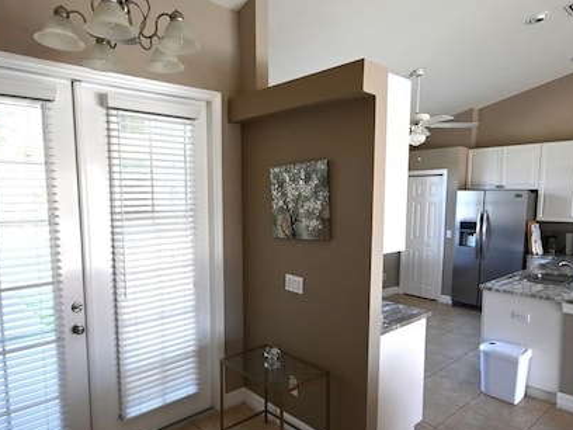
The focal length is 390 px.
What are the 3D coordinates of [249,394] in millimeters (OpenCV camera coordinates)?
(-295, 1390, 2934)

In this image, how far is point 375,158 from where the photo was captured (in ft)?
6.99

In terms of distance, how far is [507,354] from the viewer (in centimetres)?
311

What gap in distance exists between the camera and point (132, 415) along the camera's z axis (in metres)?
2.35

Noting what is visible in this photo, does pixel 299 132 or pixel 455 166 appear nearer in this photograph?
pixel 299 132

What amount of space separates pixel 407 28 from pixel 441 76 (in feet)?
4.86

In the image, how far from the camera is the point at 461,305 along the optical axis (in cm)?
579

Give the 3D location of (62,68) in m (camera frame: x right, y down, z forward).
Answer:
(-1.19, -0.77, 2.04)

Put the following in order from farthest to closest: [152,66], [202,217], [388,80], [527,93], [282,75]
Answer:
[527,93]
[282,75]
[202,217]
[388,80]
[152,66]

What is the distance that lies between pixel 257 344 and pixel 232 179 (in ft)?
4.09

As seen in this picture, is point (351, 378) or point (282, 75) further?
point (282, 75)

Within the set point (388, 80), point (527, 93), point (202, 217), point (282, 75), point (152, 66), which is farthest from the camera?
point (527, 93)

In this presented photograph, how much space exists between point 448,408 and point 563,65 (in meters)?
4.39

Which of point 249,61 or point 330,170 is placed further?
point 249,61

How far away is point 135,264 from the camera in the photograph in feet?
7.73

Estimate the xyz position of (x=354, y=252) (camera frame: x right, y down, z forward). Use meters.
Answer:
(0.37, 0.21, 2.23)

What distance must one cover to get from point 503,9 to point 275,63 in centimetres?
193

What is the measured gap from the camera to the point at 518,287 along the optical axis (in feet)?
11.1

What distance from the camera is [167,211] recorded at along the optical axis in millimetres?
2498

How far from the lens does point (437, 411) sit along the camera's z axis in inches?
117

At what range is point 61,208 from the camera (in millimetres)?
2047

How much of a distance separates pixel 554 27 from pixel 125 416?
5.04 metres

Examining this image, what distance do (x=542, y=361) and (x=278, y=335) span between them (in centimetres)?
211
